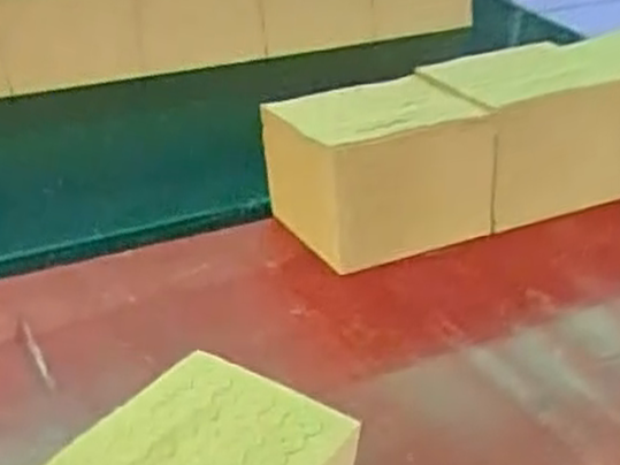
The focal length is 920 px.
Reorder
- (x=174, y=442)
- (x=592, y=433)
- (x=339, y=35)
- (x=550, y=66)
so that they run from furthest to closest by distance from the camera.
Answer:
(x=339, y=35), (x=550, y=66), (x=592, y=433), (x=174, y=442)

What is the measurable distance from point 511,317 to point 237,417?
1.019ft

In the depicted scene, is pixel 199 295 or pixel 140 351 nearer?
pixel 140 351

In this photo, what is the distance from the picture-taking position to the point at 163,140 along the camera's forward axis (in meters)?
1.018

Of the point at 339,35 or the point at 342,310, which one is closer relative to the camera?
the point at 342,310

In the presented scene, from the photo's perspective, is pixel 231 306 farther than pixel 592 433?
Yes

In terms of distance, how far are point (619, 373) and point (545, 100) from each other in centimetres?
25.7

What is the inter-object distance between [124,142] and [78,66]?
0.321 ft

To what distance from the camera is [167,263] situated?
755 millimetres

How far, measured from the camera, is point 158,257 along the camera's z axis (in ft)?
2.485

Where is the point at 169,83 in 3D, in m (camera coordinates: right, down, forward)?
(-0.174, -0.184, 1.136)

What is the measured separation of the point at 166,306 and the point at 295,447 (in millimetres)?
247

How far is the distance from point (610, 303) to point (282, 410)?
0.372m

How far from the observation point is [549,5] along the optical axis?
2307mm

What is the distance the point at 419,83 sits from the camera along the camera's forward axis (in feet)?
2.775

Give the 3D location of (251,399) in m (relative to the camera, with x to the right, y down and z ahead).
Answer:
(-0.034, 0.096, 0.525)

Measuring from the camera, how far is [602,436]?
24.41 inches

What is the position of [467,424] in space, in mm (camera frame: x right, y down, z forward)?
(105, 128, 619)

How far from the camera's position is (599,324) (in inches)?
29.29

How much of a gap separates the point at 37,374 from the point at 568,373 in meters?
0.375

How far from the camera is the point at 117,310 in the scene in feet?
2.277

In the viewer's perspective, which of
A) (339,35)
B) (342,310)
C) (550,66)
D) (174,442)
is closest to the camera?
(174,442)

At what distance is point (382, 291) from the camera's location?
72.3 centimetres
